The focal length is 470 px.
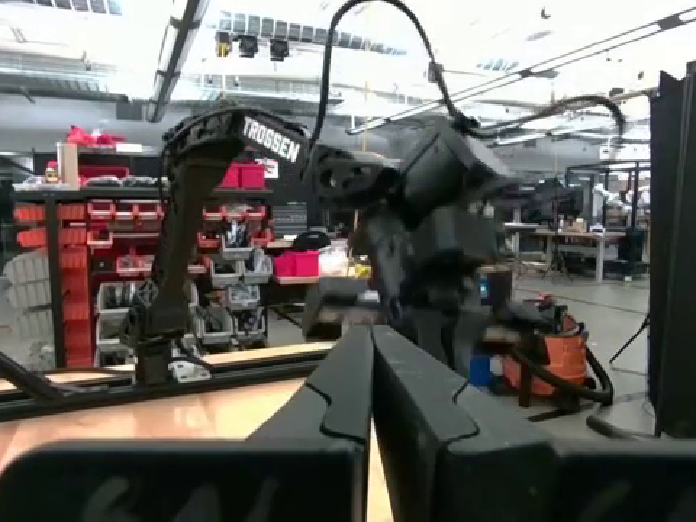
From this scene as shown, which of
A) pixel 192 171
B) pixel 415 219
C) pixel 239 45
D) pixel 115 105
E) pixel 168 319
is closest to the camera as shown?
pixel 415 219

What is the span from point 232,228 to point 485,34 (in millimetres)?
3638

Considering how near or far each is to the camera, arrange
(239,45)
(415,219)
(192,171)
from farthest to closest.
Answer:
(239,45) > (192,171) > (415,219)

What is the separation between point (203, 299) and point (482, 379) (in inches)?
68.53

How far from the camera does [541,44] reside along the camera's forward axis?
477.5 cm

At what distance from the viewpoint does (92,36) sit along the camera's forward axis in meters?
3.935

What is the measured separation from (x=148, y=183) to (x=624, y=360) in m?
3.333

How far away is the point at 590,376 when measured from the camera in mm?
2889

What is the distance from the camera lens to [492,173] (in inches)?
13.76

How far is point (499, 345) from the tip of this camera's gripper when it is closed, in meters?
0.295

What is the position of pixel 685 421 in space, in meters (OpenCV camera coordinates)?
(1.544, 0.736, 2.228)

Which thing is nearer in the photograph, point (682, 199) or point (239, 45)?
point (682, 199)

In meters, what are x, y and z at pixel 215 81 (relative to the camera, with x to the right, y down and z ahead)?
(-1.388, -1.869, 4.822)

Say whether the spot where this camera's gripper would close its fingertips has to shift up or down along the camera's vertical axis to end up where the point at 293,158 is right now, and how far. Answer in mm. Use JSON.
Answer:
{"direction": "up", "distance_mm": 116}

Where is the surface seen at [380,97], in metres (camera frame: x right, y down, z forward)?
(0.349, -1.779, 5.151)

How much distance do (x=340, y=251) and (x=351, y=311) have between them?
2.219 meters

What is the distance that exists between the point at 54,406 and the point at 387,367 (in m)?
0.703

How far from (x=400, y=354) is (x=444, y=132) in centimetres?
30.4

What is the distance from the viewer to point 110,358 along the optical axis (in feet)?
7.195

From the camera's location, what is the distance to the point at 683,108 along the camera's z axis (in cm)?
227.8

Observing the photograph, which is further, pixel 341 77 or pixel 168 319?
pixel 341 77

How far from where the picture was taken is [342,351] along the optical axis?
8.8 cm

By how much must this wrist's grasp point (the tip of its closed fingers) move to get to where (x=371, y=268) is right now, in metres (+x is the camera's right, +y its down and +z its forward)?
(0.014, -0.013, 0.267)

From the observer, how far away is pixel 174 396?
691 millimetres

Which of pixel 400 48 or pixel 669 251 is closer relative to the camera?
pixel 669 251

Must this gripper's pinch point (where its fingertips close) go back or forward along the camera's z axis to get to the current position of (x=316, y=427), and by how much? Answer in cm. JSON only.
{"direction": "back", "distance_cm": 4.9}

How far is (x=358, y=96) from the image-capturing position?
5.101 meters
